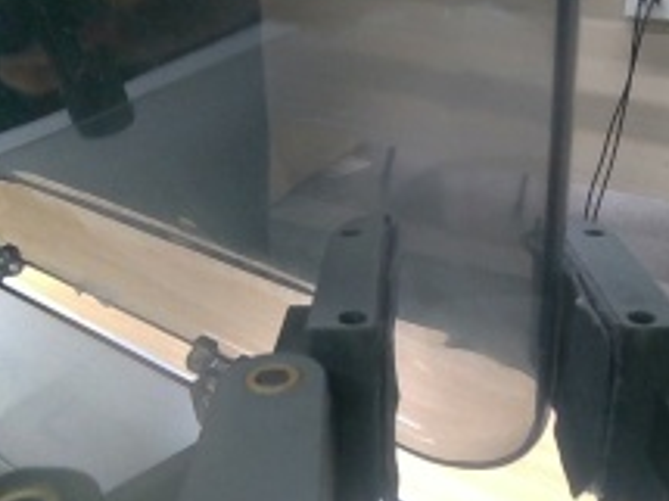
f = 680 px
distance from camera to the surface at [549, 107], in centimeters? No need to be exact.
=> 8 centimeters
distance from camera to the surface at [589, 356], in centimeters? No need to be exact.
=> 8 centimeters
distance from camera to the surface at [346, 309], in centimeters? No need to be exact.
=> 8 centimeters
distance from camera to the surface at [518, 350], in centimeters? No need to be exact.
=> 9 centimeters
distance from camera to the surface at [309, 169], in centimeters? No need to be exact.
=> 11 centimeters
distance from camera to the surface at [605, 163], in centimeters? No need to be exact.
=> 124 centimeters
